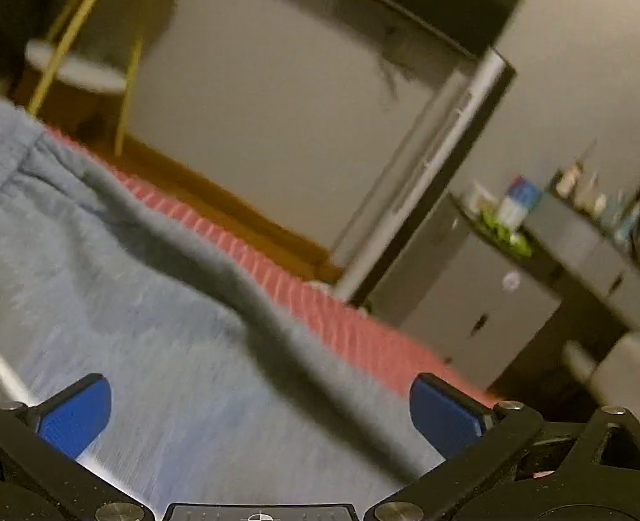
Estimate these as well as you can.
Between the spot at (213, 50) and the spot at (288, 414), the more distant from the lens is the spot at (213, 50).
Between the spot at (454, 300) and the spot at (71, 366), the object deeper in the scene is the spot at (454, 300).
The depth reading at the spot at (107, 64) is 1.6 meters.
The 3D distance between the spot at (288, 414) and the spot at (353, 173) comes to 1.6 meters.
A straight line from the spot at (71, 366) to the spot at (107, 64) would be 1.7 meters long.
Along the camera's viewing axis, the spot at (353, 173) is 1.8 meters out.
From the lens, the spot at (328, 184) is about 1.8 meters away.
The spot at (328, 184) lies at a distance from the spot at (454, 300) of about 0.7 meters.
